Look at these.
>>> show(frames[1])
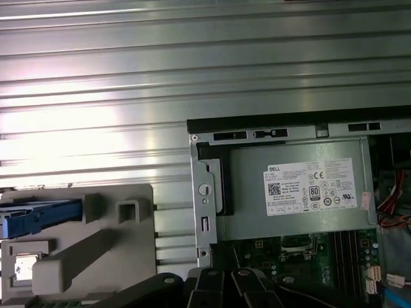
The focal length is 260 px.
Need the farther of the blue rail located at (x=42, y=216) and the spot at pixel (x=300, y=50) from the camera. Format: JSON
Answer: {"estimate": "spot at pixel (x=300, y=50)"}
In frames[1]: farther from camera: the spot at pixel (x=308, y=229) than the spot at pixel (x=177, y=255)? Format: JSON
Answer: {"estimate": false}
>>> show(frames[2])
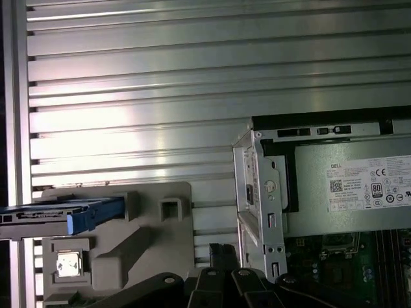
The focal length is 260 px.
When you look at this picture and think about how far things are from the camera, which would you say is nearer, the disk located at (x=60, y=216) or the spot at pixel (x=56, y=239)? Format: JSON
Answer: {"estimate": "disk located at (x=60, y=216)"}
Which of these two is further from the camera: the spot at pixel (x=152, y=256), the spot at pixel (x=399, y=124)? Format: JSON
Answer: {"estimate": "spot at pixel (x=152, y=256)"}
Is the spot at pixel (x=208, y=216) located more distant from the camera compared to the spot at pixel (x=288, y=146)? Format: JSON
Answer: {"estimate": true}
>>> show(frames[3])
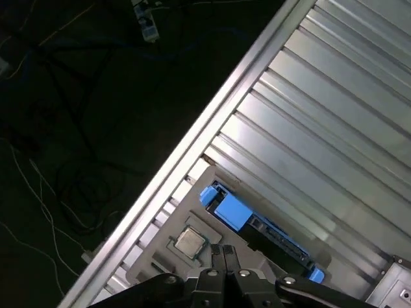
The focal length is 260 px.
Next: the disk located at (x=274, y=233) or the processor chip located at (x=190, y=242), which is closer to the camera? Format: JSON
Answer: {"estimate": "disk"}
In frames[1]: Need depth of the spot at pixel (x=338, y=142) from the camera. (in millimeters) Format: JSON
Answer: {"estimate_mm": 218}
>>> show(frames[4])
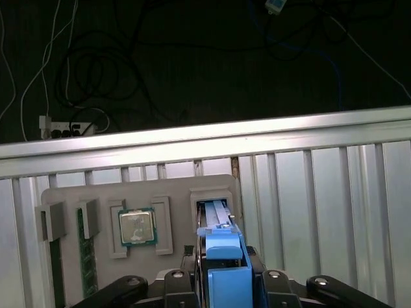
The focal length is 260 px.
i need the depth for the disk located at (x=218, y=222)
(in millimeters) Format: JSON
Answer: {"estimate_mm": 174}
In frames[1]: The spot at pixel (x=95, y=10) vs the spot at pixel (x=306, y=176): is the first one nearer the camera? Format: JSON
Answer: {"estimate": false}
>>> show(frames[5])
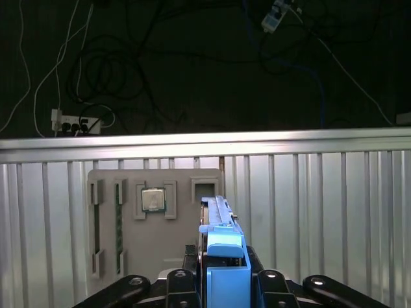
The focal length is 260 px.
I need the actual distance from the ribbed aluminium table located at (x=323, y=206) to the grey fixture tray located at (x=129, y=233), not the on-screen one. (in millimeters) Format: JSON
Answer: {"estimate_mm": 312}
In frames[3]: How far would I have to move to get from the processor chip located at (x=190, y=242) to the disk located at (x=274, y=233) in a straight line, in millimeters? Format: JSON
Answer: {"estimate_mm": 164}
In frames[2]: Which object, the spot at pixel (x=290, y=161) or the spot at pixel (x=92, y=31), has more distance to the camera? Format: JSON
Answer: {"estimate": "spot at pixel (x=92, y=31)"}
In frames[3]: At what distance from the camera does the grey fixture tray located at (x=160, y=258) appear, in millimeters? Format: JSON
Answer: {"estimate_mm": 352}
